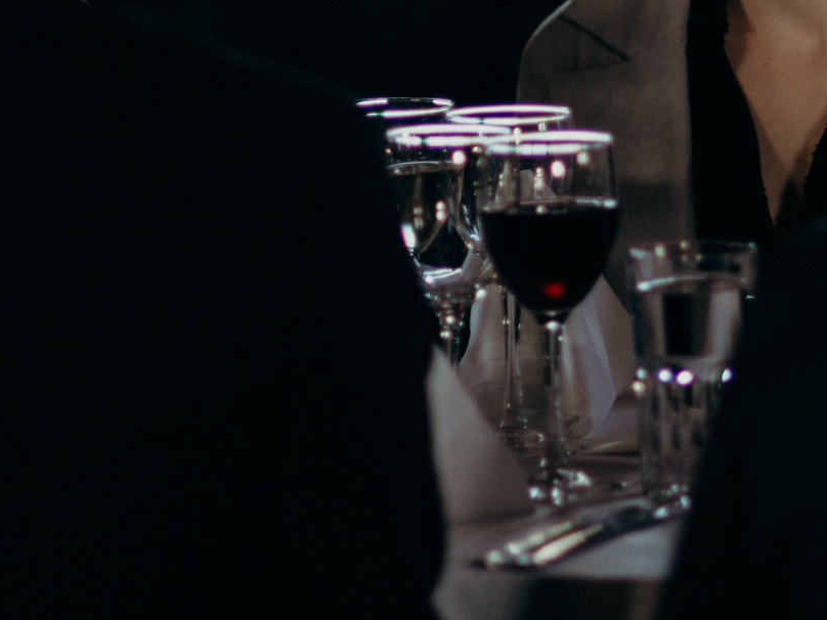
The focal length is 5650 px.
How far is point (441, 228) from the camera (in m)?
3.156
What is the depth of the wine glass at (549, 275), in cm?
312.0
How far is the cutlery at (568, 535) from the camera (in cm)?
305.1
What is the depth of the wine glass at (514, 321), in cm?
324.2
